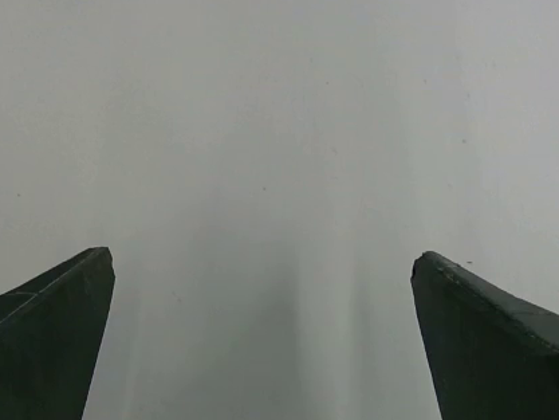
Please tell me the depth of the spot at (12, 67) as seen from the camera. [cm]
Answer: 26.3 centimetres
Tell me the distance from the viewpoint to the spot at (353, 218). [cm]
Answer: 23.5 centimetres
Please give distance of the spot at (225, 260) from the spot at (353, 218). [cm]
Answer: 6.0 centimetres
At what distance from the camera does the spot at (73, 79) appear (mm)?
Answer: 262 millimetres
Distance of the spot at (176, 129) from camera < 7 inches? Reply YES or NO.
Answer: NO
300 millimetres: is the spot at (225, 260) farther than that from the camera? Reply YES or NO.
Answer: NO
